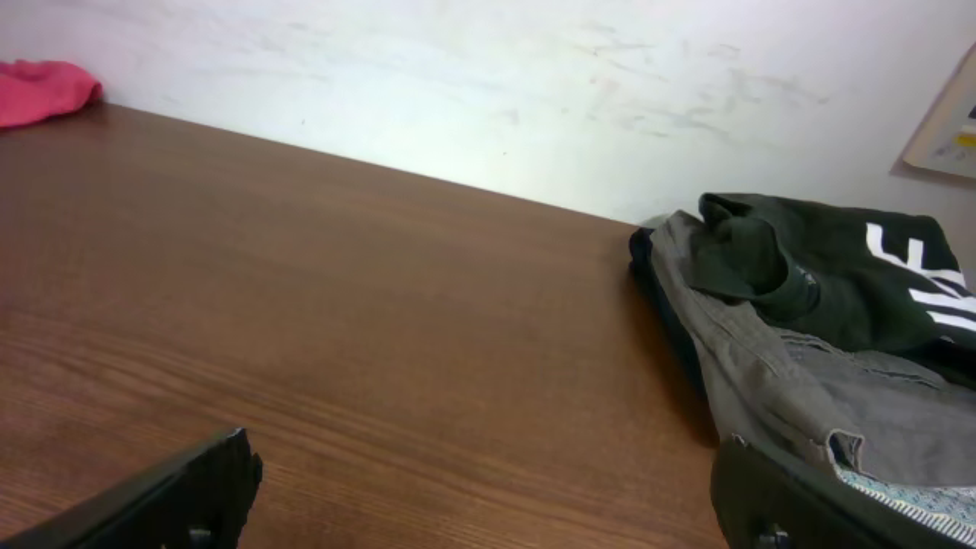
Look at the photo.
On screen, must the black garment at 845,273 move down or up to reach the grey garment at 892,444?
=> Down.
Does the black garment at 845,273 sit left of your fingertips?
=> No.
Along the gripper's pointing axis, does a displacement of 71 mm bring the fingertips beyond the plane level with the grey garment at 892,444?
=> No.
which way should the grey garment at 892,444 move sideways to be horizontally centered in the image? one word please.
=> Left.
